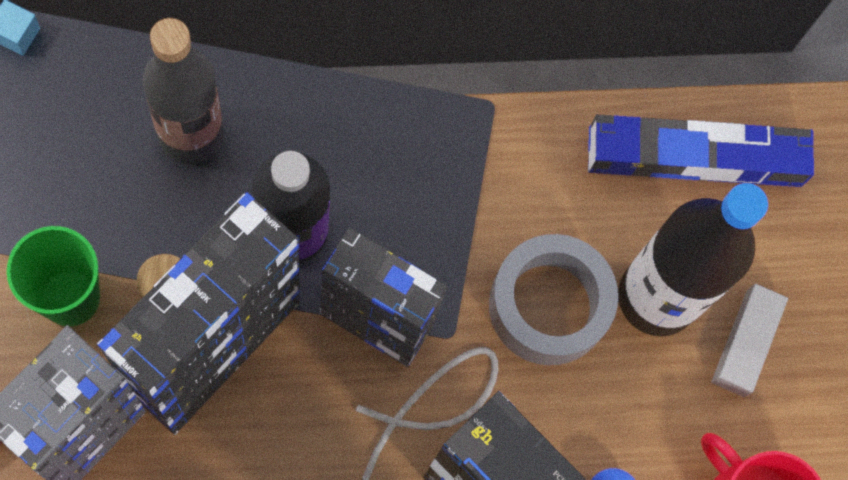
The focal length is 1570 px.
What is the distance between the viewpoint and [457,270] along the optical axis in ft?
4.688

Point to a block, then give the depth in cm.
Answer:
(749,340), 140.3 cm

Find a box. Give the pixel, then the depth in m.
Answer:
[379,297], 1.244 m

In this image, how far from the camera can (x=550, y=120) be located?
1476 mm

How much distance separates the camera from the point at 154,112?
1329mm

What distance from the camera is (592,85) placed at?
2300 millimetres

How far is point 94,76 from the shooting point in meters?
1.452

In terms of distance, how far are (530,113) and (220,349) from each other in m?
0.398

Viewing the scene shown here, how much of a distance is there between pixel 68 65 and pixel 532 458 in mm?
595

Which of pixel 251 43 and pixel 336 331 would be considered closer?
pixel 336 331

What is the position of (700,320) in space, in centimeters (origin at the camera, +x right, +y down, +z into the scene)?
(25.2, 7.3, 143.6)

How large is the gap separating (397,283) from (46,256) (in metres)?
0.322

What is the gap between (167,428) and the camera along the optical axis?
4.487 feet

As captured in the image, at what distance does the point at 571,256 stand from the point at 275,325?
269 mm

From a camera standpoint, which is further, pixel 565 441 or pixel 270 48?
pixel 270 48

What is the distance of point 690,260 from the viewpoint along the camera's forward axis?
123.3cm

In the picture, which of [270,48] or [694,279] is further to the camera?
[270,48]

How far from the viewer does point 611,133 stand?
1435 mm

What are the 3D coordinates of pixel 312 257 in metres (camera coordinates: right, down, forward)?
(-0.101, 0.016, 1.419)
